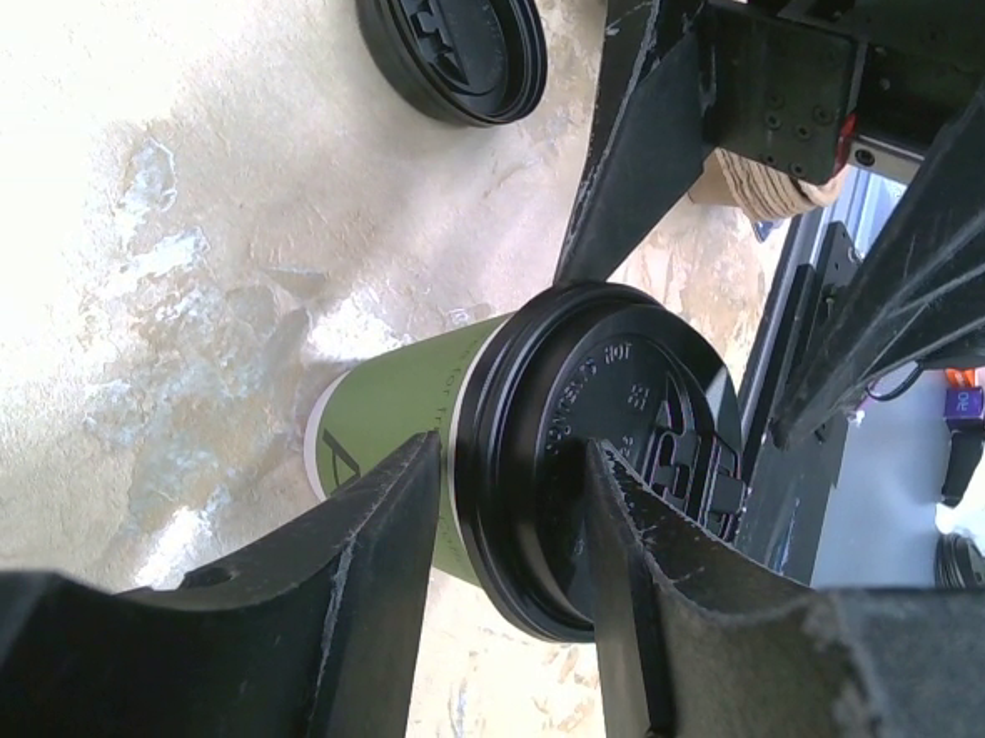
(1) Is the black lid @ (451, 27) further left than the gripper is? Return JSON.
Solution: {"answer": true}
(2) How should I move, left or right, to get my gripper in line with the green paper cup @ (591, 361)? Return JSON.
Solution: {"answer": "right"}
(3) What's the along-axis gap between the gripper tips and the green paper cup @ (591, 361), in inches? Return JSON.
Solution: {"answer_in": 0.6}
